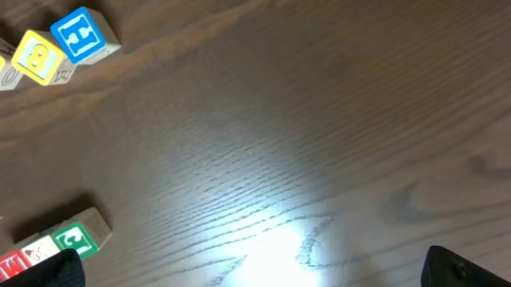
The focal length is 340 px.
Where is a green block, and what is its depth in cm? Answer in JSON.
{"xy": [72, 237], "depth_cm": 27.7}
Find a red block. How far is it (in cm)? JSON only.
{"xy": [13, 263], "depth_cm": 28.4}
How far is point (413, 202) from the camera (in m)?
0.30
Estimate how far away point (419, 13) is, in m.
0.26
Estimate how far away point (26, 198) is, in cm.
30.1
